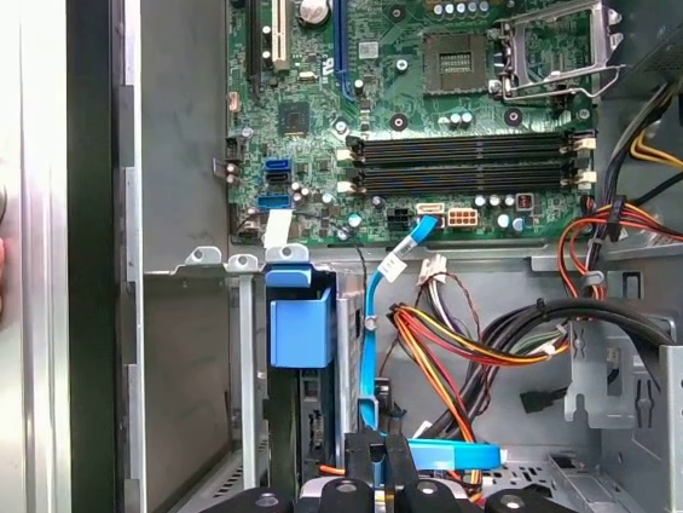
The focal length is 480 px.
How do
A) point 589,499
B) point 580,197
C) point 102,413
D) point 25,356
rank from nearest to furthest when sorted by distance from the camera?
point 102,413 → point 589,499 → point 580,197 → point 25,356

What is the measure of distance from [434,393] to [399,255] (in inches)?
4.58

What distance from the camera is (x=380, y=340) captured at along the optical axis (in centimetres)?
33.2

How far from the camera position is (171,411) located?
0.250m

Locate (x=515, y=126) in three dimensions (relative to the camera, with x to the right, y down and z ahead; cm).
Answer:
(11.5, -8.6, 31.7)

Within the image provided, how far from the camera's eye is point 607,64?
288 millimetres

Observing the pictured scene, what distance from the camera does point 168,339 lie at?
256mm

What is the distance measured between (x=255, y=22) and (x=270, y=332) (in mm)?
243

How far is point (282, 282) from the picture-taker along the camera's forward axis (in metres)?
0.184

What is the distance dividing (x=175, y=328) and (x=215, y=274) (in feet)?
0.193

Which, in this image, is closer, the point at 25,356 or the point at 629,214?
the point at 629,214

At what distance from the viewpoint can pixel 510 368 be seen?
1.067 ft

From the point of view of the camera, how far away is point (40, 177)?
381 mm

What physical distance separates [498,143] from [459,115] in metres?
0.032

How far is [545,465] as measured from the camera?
0.313 m

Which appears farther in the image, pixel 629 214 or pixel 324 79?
pixel 324 79

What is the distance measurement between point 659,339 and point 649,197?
0.450 ft

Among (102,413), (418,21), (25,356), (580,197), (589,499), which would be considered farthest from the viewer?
(25,356)

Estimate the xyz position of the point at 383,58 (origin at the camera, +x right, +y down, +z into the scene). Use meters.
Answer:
(0.029, -0.136, 0.331)

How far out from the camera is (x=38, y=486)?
0.371 m

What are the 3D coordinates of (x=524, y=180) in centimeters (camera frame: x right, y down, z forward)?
(11.8, -4.9, 31.0)

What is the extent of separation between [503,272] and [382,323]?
0.090 m

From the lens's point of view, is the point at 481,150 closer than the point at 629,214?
No
